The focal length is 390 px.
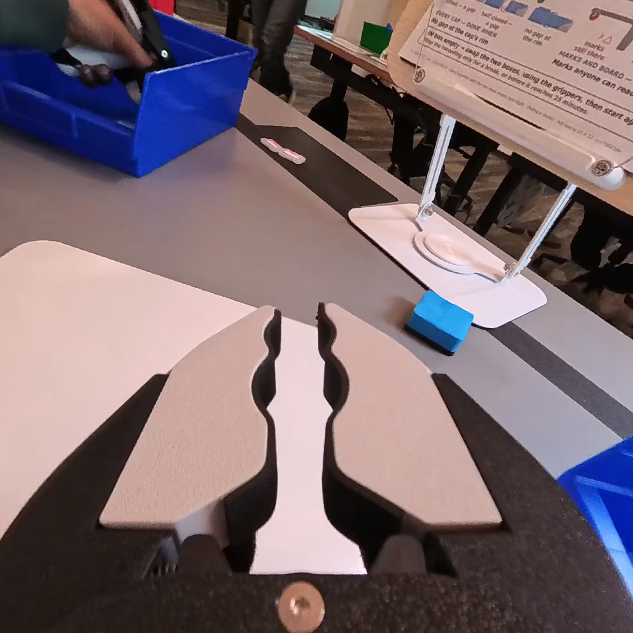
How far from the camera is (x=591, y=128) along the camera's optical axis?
0.32 metres

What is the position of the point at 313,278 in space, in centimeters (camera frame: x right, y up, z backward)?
(-0.4, 3.4, -37.2)

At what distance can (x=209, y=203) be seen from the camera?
1.380ft

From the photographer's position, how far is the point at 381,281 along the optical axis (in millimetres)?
406

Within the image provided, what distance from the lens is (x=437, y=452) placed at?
0.07 metres

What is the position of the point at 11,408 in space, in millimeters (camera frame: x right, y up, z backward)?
(-162, -50, -198)

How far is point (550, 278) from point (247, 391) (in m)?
2.36

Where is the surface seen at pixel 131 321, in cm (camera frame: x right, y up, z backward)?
(-13.0, -0.5, -26.7)

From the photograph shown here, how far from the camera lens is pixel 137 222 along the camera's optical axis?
1.167ft

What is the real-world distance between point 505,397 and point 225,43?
0.58 meters

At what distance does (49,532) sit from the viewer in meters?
0.06

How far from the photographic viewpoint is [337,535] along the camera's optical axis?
0.659ft

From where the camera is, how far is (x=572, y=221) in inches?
129.86

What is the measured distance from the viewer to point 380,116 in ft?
13.67
